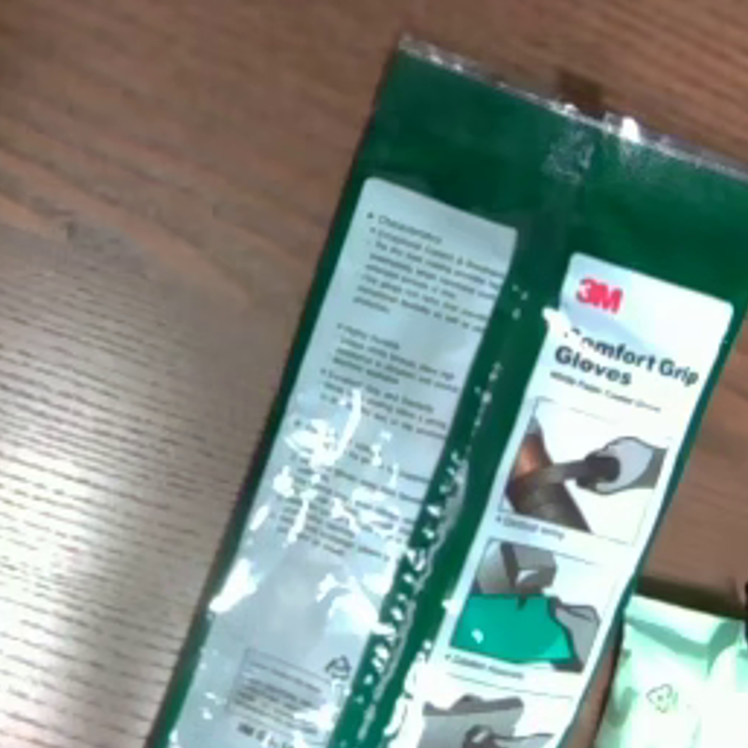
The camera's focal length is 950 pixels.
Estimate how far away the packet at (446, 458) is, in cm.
31.9
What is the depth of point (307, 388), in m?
0.30
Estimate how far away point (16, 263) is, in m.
0.29
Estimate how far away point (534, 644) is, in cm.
31.1
